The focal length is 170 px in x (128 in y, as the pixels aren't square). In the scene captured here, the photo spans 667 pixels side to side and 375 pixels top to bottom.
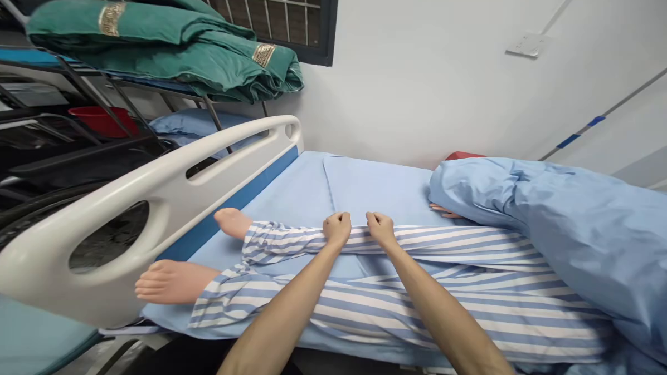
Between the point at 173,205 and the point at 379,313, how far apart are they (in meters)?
0.481

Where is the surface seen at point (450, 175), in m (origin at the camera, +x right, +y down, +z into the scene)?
(0.428, -0.058, 0.580)

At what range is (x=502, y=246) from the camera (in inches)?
17.15

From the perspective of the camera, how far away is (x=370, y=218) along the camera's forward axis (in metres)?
0.414

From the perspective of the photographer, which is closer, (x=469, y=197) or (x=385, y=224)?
(x=385, y=224)

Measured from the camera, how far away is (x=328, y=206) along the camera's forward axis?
63.7cm

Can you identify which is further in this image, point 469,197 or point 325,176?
point 325,176

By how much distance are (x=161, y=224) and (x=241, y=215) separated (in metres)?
0.131

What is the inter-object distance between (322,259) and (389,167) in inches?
29.04

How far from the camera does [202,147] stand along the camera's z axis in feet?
1.361

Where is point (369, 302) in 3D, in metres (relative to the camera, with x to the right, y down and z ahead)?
(0.069, 0.285, 0.316)

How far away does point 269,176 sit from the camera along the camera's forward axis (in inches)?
28.11

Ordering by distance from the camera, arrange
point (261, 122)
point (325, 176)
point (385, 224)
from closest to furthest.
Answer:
1. point (385, 224)
2. point (261, 122)
3. point (325, 176)

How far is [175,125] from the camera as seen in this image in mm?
1220

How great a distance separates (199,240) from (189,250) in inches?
1.25

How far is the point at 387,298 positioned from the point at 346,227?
194 millimetres

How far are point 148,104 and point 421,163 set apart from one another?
2.119 m

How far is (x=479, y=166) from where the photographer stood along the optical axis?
0.545 meters

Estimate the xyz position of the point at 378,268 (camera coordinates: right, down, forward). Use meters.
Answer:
(0.125, 0.286, 0.450)

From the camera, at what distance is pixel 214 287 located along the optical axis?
328mm

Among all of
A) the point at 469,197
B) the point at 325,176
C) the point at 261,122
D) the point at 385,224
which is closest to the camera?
the point at 385,224

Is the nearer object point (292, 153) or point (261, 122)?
point (261, 122)

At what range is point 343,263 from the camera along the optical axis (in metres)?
0.461
